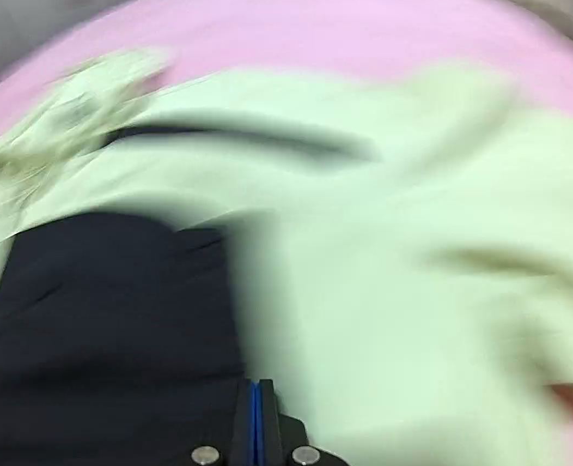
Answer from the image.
How far off is pixel (62, 165) from whoever took this picture? A rough figure will do.
Answer:
about 207 millimetres
How far off is pixel (116, 160) from whoever took this picture? A rough figure will do.
Answer:
about 191 millimetres
How far off is pixel (504, 206) from whoever took this picture? A rough figure will do.
Answer:
about 123 millimetres
How far off is pixel (229, 289) from whoever took this picture? A rough figure will do.
Answer:
about 126 millimetres
How far off is pixel (476, 235) from whoever took this picture? A rough figure will do.
Answer:
about 118 millimetres
How far off is pixel (394, 402) from whoever took this picture? A rough figure will do.
Answer:
about 92 millimetres
